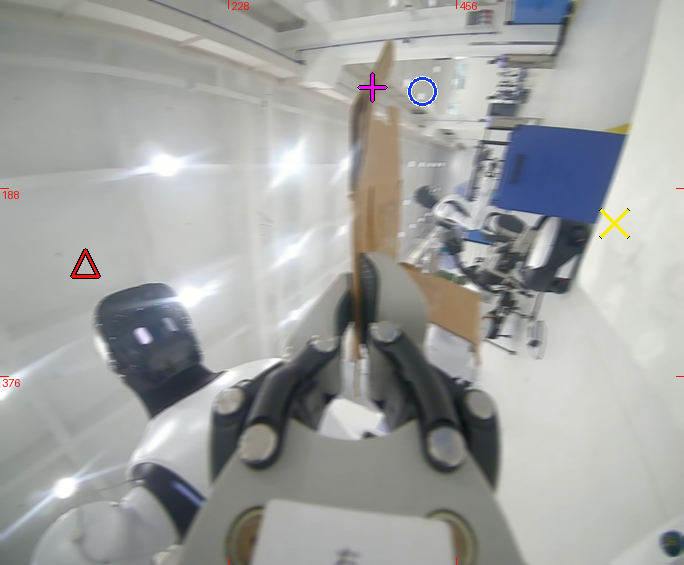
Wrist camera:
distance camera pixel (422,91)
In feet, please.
23.4
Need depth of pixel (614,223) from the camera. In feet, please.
1.6
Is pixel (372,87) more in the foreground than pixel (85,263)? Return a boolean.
True
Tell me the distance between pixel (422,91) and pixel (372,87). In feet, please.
28.9
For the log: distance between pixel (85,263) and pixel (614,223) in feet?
15.3
